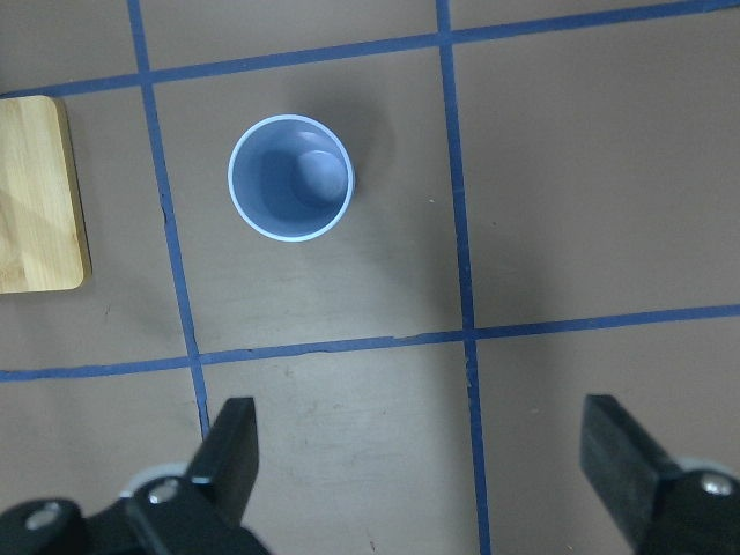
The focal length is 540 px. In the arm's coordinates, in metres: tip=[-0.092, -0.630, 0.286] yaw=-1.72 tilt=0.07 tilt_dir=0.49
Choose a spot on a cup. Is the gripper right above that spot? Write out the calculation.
Cup: at (291, 174)
Going straight down, the gripper lands at: (415, 268)
Gap right in the image ≈ -0.098 m
Gap up in the image ≈ 0.078 m
Image right, in the arm's axes = (cos(yaw), sin(yaw)) = (cos(-1.72), sin(-1.72)) = (-0.149, -0.989)
Image up, in the arm's axes = (-sin(yaw), cos(yaw)) = (0.989, -0.149)
Move = gap right × image right + gap up × image up = -0.098 × (-0.149, -0.989) + 0.078 × (0.989, -0.149) = (0.092, 0.085) m
Target = tip + move = (-0.092, -0.630) + (0.092, 0.085) = (0.000, -0.545) m
Length of the move = √(0.092² + 0.085²) = 0.125 m
Lined up (within 0.02 m)? 0.125 ≥ 0.02, so no
